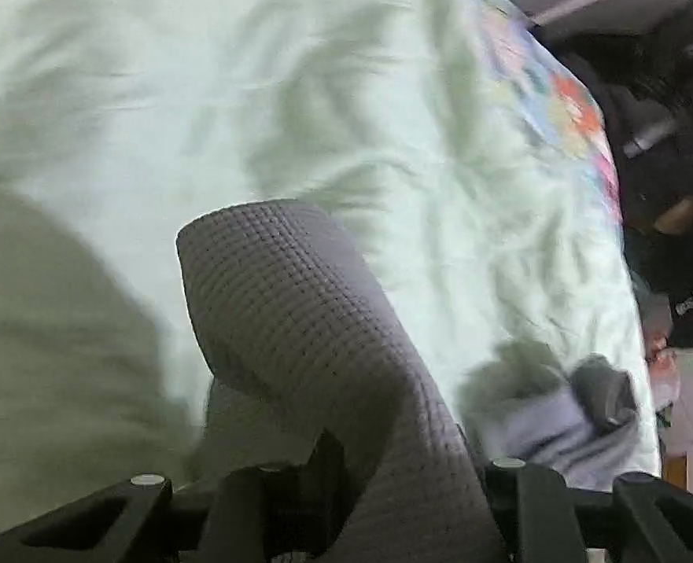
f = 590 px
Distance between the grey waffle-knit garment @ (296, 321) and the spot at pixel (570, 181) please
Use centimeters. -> 56.6
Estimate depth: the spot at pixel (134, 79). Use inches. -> 11.4
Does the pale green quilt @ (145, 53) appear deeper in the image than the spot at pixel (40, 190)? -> yes
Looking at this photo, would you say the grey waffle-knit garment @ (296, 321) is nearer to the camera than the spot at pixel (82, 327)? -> yes
